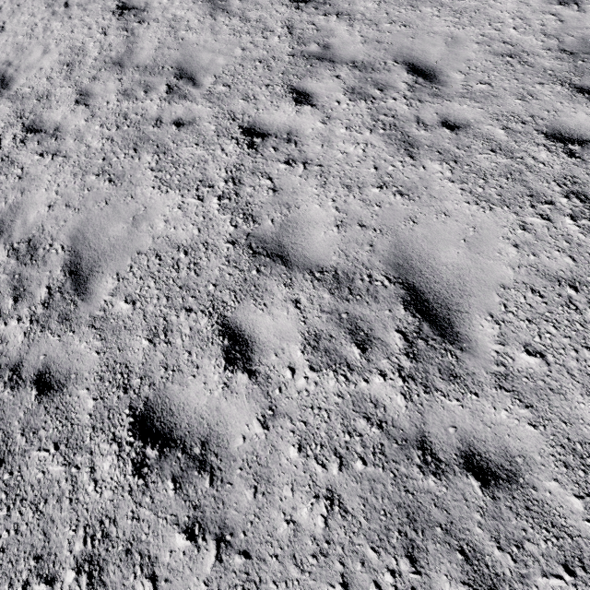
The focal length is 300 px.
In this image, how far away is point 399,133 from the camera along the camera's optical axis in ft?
13.5

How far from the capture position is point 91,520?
2.41m

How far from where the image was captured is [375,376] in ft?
8.88

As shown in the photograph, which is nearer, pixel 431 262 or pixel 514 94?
pixel 431 262

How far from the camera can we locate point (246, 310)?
10.4 feet

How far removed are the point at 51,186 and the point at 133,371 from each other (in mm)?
3458

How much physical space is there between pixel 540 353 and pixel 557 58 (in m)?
4.91

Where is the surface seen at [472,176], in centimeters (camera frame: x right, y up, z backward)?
(218, 146, -363)

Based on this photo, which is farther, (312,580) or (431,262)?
(431,262)

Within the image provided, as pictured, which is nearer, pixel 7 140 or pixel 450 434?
pixel 450 434

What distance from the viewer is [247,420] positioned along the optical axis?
265cm

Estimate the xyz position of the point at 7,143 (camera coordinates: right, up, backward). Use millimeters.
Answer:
(-4958, 2619, -5094)

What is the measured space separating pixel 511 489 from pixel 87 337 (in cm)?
416

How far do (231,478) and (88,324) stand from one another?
232 centimetres

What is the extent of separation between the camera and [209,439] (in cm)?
261

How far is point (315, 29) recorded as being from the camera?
567cm

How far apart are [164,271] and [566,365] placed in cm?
413

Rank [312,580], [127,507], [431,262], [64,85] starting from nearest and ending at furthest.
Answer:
1. [312,580]
2. [127,507]
3. [431,262]
4. [64,85]

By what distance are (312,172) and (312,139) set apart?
0.67 m

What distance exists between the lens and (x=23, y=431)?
283cm

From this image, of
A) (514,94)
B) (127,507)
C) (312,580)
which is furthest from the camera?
(514,94)

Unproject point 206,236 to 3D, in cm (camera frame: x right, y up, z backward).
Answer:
(-111, 73, -368)

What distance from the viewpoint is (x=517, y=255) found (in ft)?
10.1
